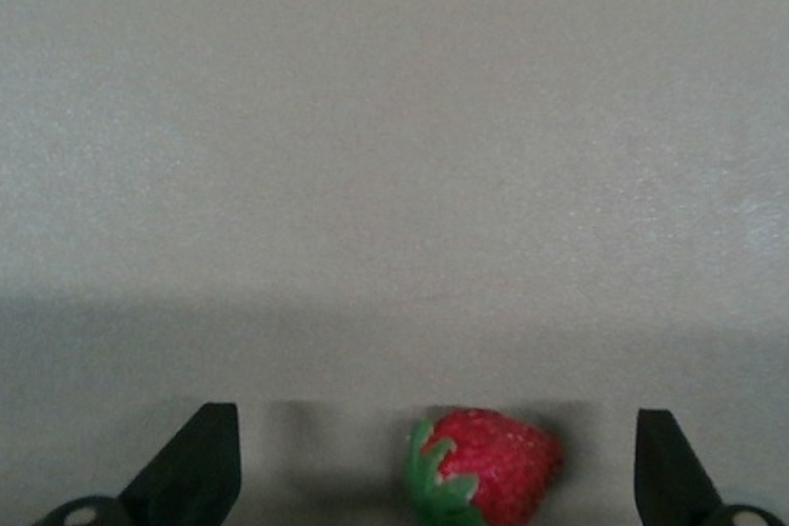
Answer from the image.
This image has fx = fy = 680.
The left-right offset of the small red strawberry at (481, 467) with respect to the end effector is 10 millimeters right.
